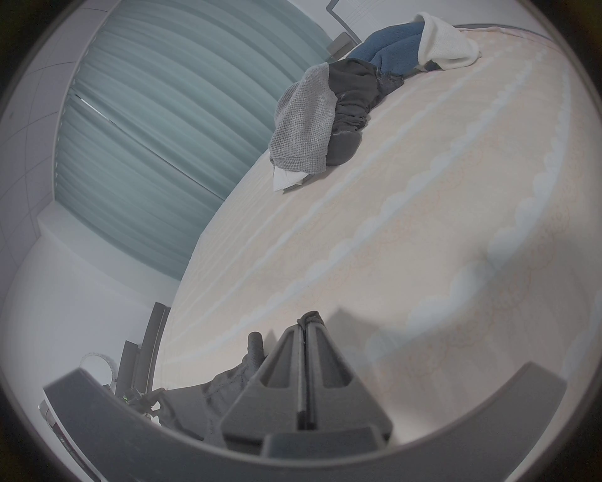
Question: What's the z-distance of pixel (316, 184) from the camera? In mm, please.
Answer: Approximately 223 millimetres

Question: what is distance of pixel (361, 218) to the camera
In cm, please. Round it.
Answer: Approximately 14 centimetres

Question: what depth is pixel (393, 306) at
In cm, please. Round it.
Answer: Approximately 8 centimetres

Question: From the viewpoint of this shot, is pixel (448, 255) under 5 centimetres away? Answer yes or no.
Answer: No

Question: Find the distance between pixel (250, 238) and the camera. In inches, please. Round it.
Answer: Approximately 12 inches

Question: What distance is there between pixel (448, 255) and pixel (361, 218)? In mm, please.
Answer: Approximately 75 millimetres

